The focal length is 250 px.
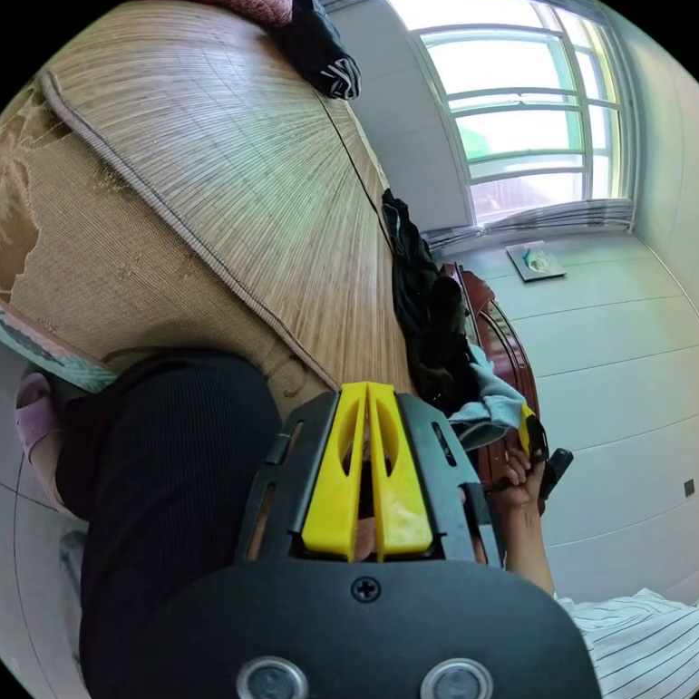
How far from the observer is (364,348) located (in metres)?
0.41

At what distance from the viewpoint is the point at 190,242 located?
0.15 metres

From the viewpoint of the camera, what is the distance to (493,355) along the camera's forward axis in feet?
5.32

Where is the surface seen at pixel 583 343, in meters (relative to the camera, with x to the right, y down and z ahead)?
(1.663, -0.121, 1.350)

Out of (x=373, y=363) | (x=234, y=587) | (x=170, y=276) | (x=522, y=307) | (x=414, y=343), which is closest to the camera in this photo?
(x=234, y=587)

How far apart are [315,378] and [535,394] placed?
1.63 m

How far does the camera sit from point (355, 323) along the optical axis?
0.40 metres

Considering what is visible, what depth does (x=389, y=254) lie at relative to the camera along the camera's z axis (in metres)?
0.85

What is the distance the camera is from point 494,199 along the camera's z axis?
6.666 ft

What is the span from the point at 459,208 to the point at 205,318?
259.7cm

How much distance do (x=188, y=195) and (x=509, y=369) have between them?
6.007ft

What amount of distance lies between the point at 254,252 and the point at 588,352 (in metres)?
2.06

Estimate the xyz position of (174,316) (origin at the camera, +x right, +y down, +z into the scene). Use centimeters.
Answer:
(-13.4, -2.9, 17.1)

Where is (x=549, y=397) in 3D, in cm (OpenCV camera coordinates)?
(129.4, 26.4, 130.6)

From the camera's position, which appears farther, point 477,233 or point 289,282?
point 477,233

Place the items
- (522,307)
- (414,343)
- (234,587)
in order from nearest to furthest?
(234,587) < (414,343) < (522,307)

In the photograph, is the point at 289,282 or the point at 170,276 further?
the point at 289,282

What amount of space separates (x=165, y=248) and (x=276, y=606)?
8.01 inches

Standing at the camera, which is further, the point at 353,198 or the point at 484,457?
the point at 484,457

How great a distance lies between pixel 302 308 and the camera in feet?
0.87

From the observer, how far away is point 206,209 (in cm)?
16.8

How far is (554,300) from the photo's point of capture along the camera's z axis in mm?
1644

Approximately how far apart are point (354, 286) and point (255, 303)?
0.27 metres
